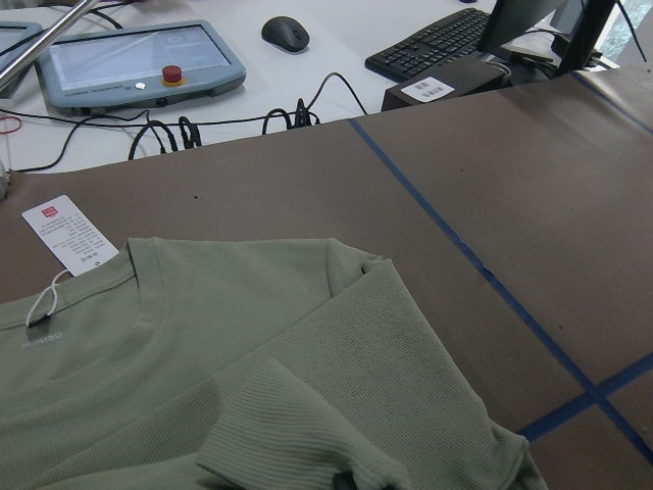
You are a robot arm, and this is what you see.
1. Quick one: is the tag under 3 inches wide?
yes
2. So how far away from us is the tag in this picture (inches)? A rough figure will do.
16 inches
